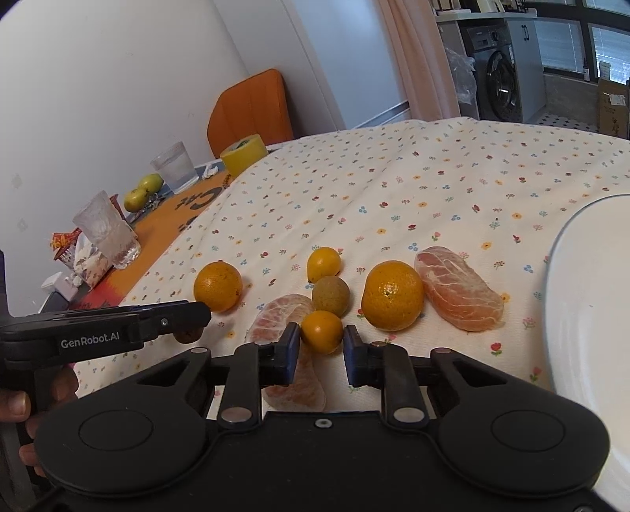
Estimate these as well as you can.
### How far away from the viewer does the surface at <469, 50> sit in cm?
102.7

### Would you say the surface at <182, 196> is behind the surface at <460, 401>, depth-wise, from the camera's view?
Yes.

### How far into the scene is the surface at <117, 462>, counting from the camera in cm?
3.4

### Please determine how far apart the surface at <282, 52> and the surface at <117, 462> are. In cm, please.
109.9

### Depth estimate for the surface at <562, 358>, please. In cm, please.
8.7

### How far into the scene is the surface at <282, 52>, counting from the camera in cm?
82.3

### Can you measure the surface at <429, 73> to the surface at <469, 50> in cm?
46.8

